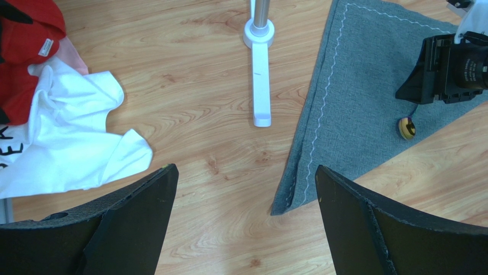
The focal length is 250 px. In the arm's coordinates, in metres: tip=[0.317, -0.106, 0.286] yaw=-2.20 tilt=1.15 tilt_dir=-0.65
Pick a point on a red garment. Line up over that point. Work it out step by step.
Red garment: at (29, 42)
Going straight down, the gripper lands at: (240, 195)
Offset right in the picture ~ -0.313 m
Offset up in the picture ~ 0.210 m
Picture right, in the arm's axes = (cos(yaw), sin(yaw)) = (cos(-2.20), sin(-2.20)) = (-0.589, -0.808)
Picture up, in the arm's axes = (-sin(yaw), cos(yaw)) = (0.808, -0.589)
Move = offset right * picture right + offset up * picture up = -0.313 * (-0.589, -0.808) + 0.210 * (0.808, -0.589) = (0.354, 0.129) m
New position = tip + move = (0.317, -0.106) + (0.354, 0.129) = (0.671, 0.023) m
Distance to move = sqrt(0.354**2 + 0.129**2) = 0.377 m
Lined up before moving (within 0.02 m)? 0.377 >= 0.02, so no
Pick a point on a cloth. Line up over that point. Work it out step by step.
Cloth: at (348, 139)
Going straight down, the gripper lands at: (240, 195)
Offset right in the picture ~ 0.193 m
Offset up in the picture ~ 0.098 m
Picture right, in the arm's axes = (cos(yaw), sin(yaw)) = (cos(-2.20), sin(-2.20)) = (-0.589, -0.808)
Picture up, in the arm's axes = (-sin(yaw), cos(yaw)) = (0.808, -0.589)
Move = offset right * picture right + offset up * picture up = 0.193 * (-0.589, -0.808) + 0.098 * (0.808, -0.589) = (-0.034, -0.214) m
New position = tip + move = (0.317, -0.106) + (-0.034, -0.214) = (0.283, -0.320) m
Distance to move = sqrt((-0.034)**2 + (-0.214)**2) = 0.217 m
Lined up before moving (within 0.02 m)? 0.217 >= 0.02, so no
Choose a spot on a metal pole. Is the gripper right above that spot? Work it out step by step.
Metal pole: at (258, 21)
Going straight down, the gripper lands at: (240, 195)
Offset right in the picture ~ 0.026 m
Offset up in the picture ~ 0.289 m
Picture right, in the arm's axes = (cos(yaw), sin(yaw)) = (cos(-2.20), sin(-2.20)) = (-0.589, -0.808)
Picture up, in the arm's axes = (-sin(yaw), cos(yaw)) = (0.808, -0.589)
Move = offset right * picture right + offset up * picture up = 0.026 * (-0.589, -0.808) + 0.289 * (0.808, -0.589) = (0.218, -0.191) m
New position = tip + move = (0.317, -0.106) + (0.218, -0.191) = (0.535, -0.297) m
Distance to move = sqrt(0.218**2 + (-0.191)**2) = 0.290 m
Lined up (within 0.02 m)? 0.290 >= 0.02, so no
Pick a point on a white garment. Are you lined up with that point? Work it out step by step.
White garment: at (61, 155)
Going straight down, the gripper lands at: (240, 195)
Offset right in the picture ~ -0.287 m
Offset up in the picture ~ 0.058 m
Picture right, in the arm's axes = (cos(yaw), sin(yaw)) = (cos(-2.20), sin(-2.20)) = (-0.589, -0.808)
Picture up, in the arm's axes = (-sin(yaw), cos(yaw)) = (0.808, -0.589)
Move = offset right * picture right + offset up * picture up = -0.287 * (-0.589, -0.808) + 0.058 * (0.808, -0.589) = (0.216, 0.198) m
New position = tip + move = (0.317, -0.106) + (0.216, 0.198) = (0.533, 0.092) m
Distance to move = sqrt(0.216**2 + 0.198**2) = 0.293 m
Lined up (within 0.02 m)? 0.293 >= 0.02, so no
